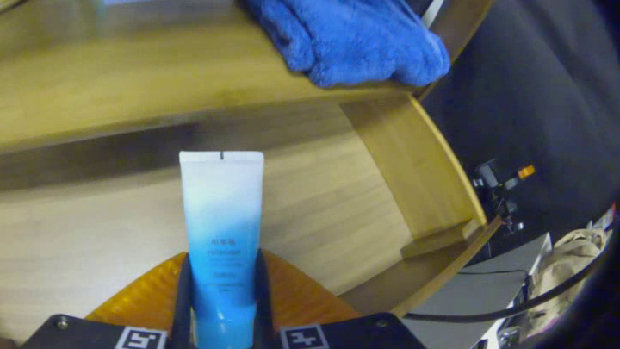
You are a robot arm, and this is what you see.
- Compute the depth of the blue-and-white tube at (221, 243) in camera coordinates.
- 0.121 m.
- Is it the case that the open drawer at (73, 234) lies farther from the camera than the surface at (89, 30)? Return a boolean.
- true
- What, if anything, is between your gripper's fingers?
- A blue-and-white squeeze tube
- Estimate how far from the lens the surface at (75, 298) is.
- It's 0.165 m away.
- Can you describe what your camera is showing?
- A gripper with orange fingers holds a blue-and-white tube over an open, empty-looking wooden drawer, with a blue cloth on the surface above and some clutter off to the right.
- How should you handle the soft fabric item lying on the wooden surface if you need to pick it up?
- Pinch a fold and lift gently
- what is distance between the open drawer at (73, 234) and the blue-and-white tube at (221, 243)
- roughly 0.190 m
